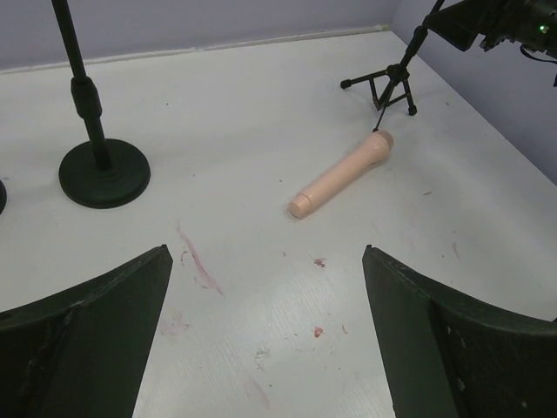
**Question:** how far r the fingers from the black stand @ 105,173
Answer in centimetres. A rough figure will do.
**Answer:** 37 centimeters away.

